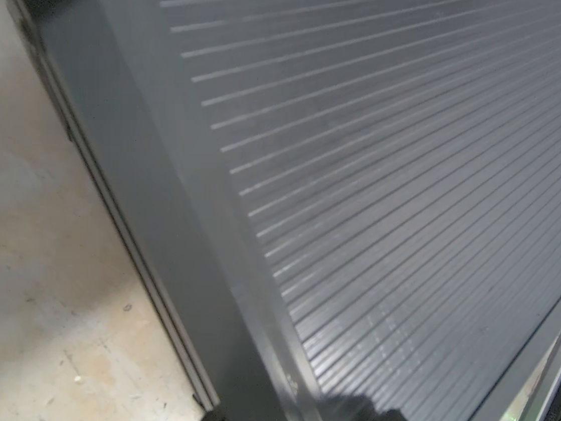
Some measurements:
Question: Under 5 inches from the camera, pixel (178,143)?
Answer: Yes.

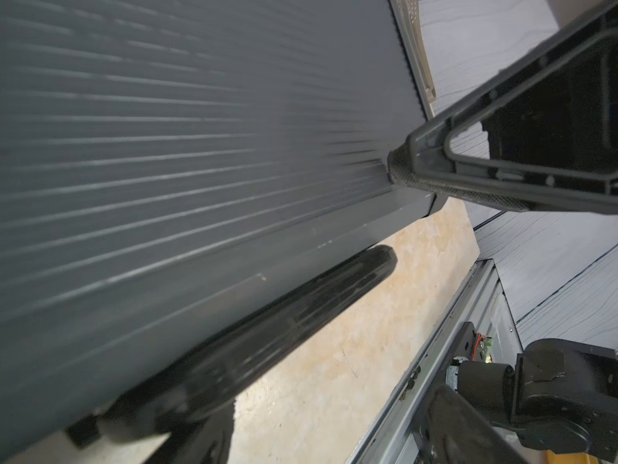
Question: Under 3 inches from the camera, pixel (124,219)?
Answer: Yes.

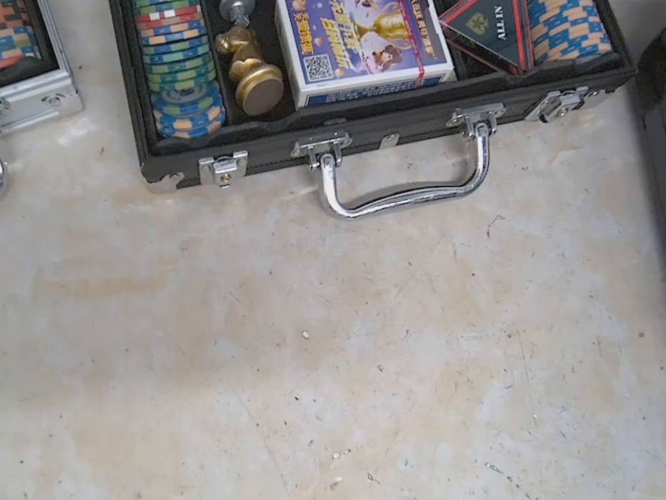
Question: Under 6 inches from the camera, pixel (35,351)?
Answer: No.

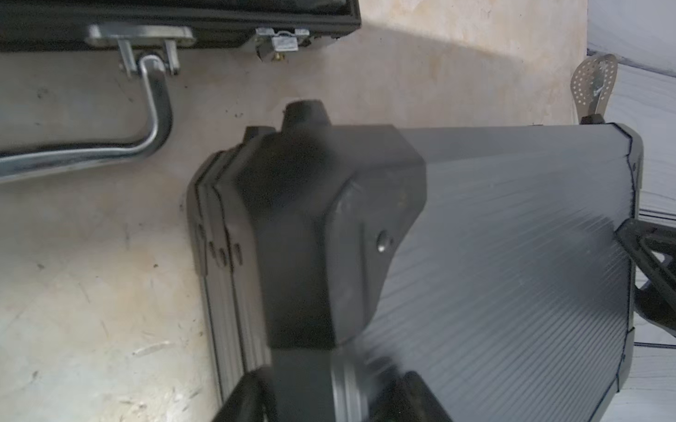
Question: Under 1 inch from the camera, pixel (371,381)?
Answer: No.

